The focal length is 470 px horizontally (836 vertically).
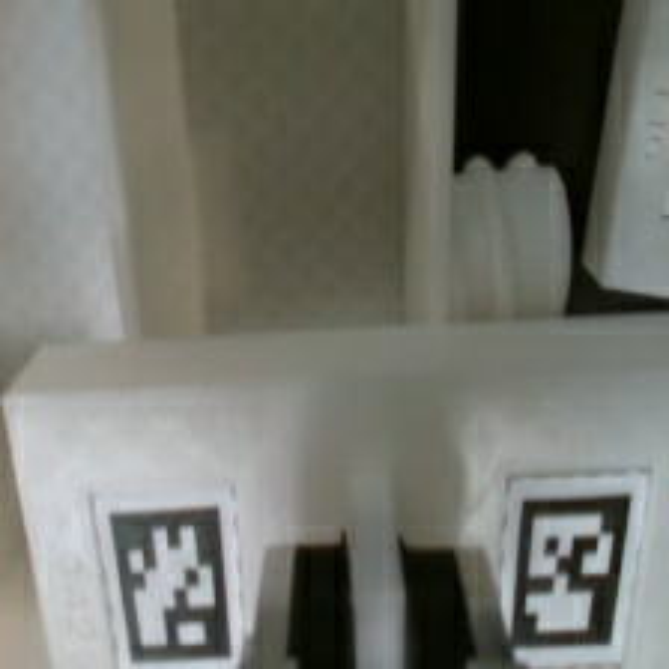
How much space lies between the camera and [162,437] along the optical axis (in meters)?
0.075

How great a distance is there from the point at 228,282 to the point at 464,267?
0.071 metres

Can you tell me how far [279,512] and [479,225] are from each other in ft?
0.164

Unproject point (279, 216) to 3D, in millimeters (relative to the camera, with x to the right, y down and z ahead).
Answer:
(-17, -18, 131)

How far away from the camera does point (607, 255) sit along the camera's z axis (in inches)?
4.77

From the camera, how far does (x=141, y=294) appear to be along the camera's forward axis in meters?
0.095

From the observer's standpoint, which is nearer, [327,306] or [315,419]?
[315,419]

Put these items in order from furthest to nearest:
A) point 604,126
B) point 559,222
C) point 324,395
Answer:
point 604,126, point 559,222, point 324,395

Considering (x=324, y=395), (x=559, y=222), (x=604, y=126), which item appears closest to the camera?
(x=324, y=395)

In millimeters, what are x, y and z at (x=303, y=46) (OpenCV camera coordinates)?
(-9, -41, 122)

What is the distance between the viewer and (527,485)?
77mm

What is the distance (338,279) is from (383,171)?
0.070 feet

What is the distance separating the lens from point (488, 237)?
0.093 m

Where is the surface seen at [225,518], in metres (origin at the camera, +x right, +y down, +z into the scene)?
(-0.019, 0.018, 0.078)

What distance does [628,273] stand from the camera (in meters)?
0.121

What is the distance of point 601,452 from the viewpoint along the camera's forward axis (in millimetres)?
76

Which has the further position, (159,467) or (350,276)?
(350,276)

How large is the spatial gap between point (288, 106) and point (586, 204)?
0.083m

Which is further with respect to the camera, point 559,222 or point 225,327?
point 225,327

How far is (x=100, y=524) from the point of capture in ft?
0.256

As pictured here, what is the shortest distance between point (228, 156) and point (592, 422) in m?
0.095

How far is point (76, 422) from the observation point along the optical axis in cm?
7.5

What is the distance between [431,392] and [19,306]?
123 millimetres
